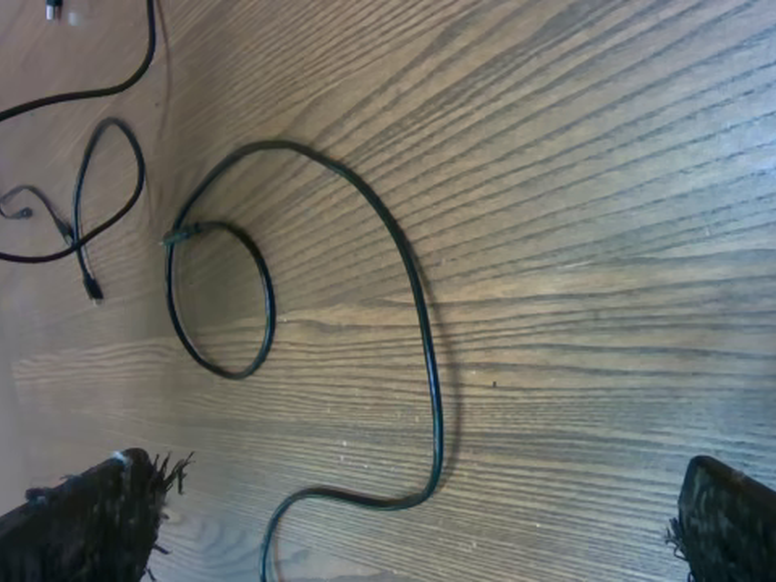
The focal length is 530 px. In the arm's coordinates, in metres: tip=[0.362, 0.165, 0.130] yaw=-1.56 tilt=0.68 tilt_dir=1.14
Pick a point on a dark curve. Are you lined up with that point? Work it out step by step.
Dark curve: pixel (183, 231)
Spot straight below the gripper: (640, 334)
Offset right in the picture ~ -0.340 m
Offset up in the picture ~ 0.030 m
Picture right, in the arm's axes = (cos(yaw), sin(yaw)) = (cos(-1.56), sin(-1.56)) = (0.011, -1.000)
Picture up, in the arm's axes = (-sin(yaw), cos(yaw)) = (1.000, 0.011)
Move = offset right * picture right + offset up * picture up = -0.340 * (0.011, -1.000) + 0.030 * (1.000, 0.011) = (0.026, 0.340) m
New position = tip + move = (0.362, 0.165) + (0.026, 0.340) = (0.388, 0.505) m
Length of the move = sqrt(0.026**2 + 0.340**2) = 0.341 m
Lined up (within 0.02 m)? 0.341 >= 0.02, so no
